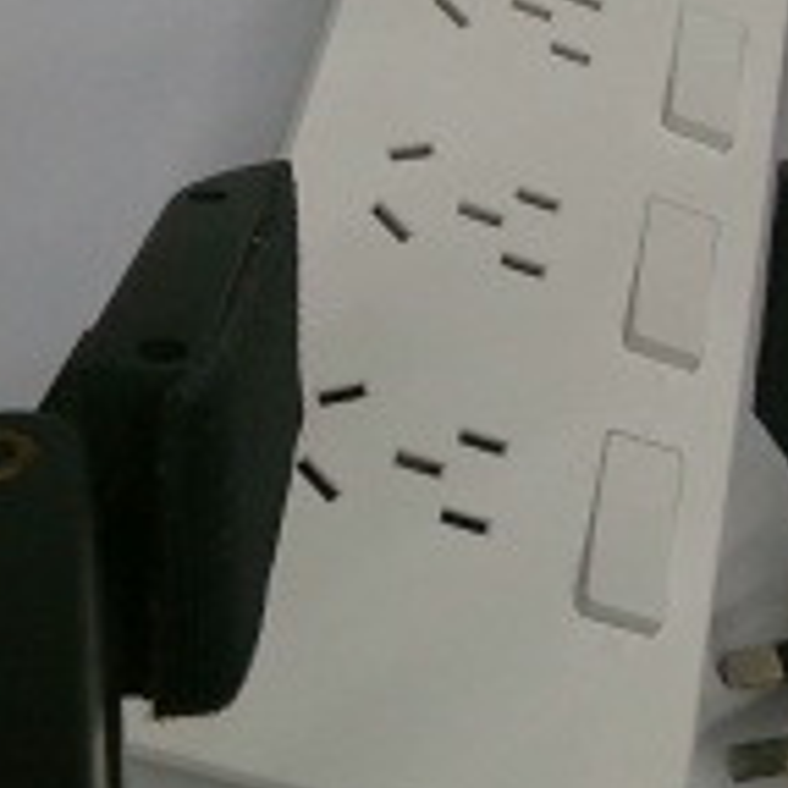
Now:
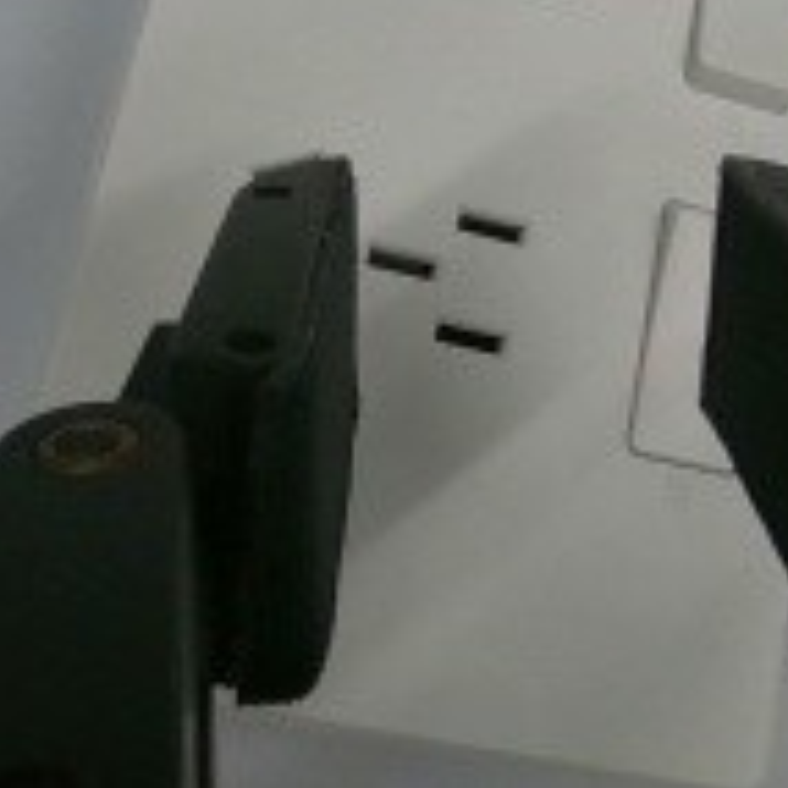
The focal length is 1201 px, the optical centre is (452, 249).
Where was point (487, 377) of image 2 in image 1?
[475, 551]
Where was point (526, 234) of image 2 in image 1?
[507, 449]
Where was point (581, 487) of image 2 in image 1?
[541, 637]
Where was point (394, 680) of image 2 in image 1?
[400, 775]
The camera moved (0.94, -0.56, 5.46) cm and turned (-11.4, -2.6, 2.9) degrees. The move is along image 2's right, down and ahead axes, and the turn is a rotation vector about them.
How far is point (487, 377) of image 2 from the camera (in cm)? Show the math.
Match in image 1: (475, 551)
Lens distortion: small
With the camera's turn undone = (475, 551) rotated by (11.4, 2.6, -2.9) degrees = (537, 304)
Shift in y = 304 - 377 = -73 px
Pixels from centre = 304 - 249 = 55 px
Depth = (focal length · move down - pixels from centre · move ahead) / shift = (1201 · (-0.56) - 55 · 5.46) / (-73) = (-672.56 - 300.3) / (-73) = -972.86 / (-73) = 13.3 cm
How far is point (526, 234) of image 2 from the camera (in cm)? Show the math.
Match in image 1: (507, 449)
Lens distortion: small
With the camera's turn undone = (507, 449) rotated by (11.4, 2.6, -2.9) degrees = (565, 204)
Shift in x = 565 - 526 = 39 px
Pixels from centre = 565 - 452 = 113 px
Depth = (focal length · move right - pixels from centre · move ahead) / shift = (1201 · 0.94 - 113 · 5.46) / 39 = (1128.94 - 616.98) / 39 = 511.96 / 39 = 13.1 cm
